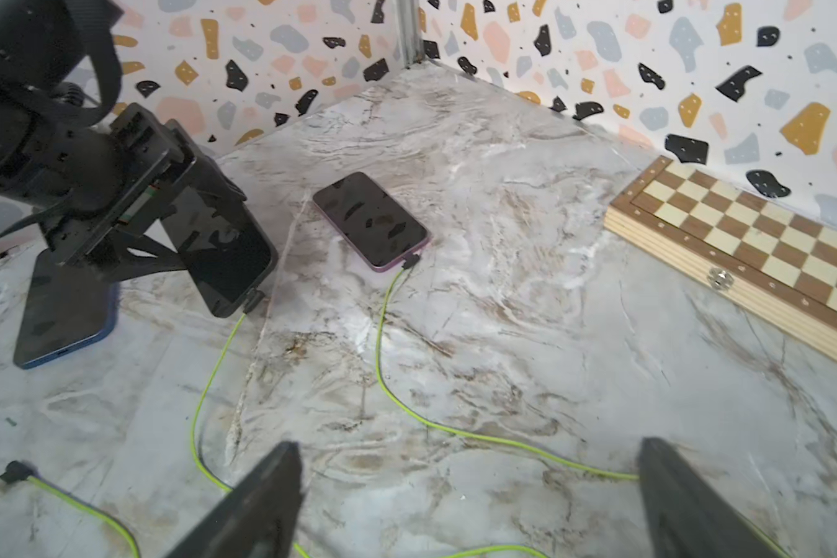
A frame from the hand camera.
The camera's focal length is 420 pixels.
teleop check: sideways distance from claw to the purple-edged phone at (378, 228)? Answer in a sentence. -> In the left-right direction, the purple-edged phone at (378, 228) is displaced from the claw by 4.1 inches to the left.
Along the line the hand is pointing, how far ahead of the fingertips does the purple-edged phone at (378, 228) lie? Answer in a sentence. -> Moving straight along its axis, the tool tip reaches the level of the purple-edged phone at (378, 228) after 13.4 inches.
